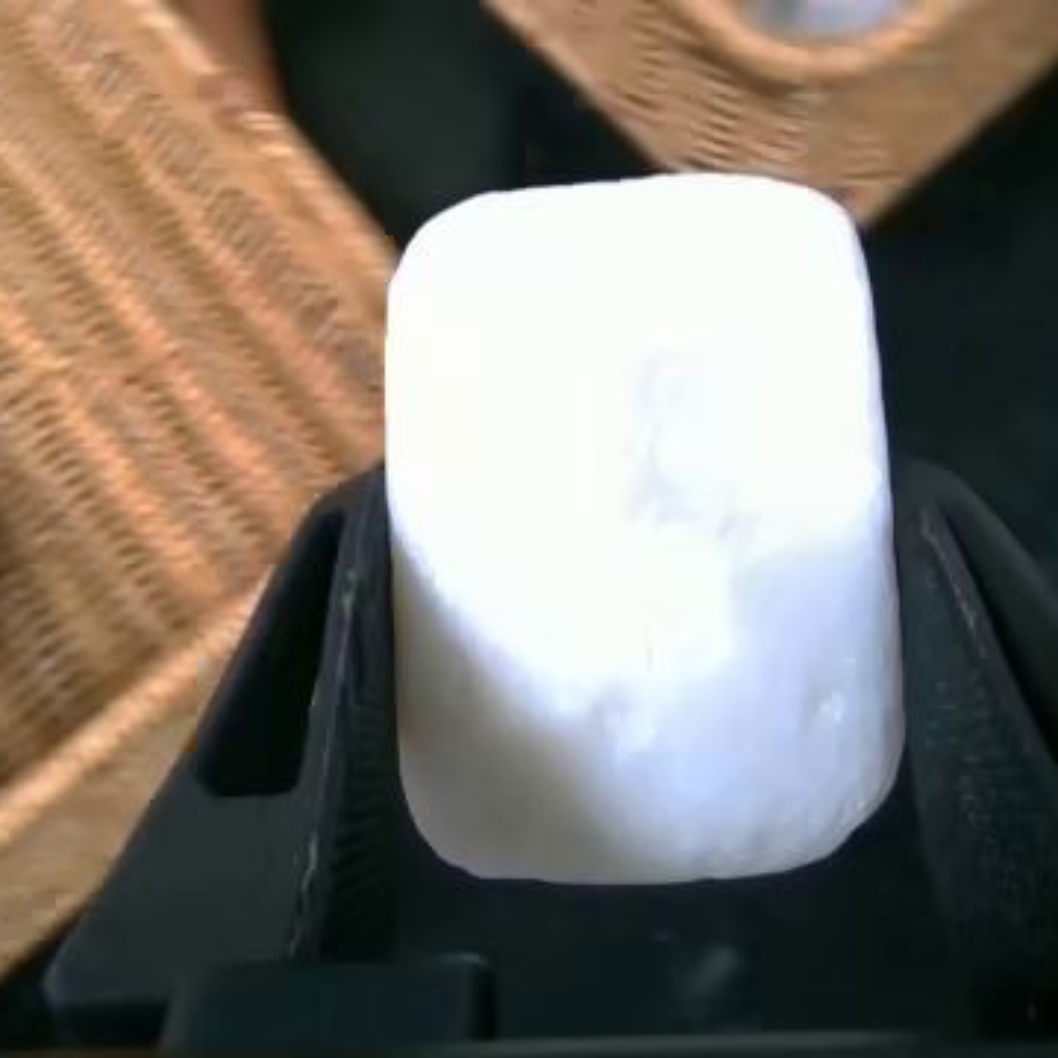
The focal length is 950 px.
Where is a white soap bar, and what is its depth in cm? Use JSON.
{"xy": [653, 730], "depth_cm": 10.5}
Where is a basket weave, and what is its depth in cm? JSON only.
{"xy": [7, 292], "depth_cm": 27.6}
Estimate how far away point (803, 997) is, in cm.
20.8
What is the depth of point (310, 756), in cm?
8.0
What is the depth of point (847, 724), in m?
0.11
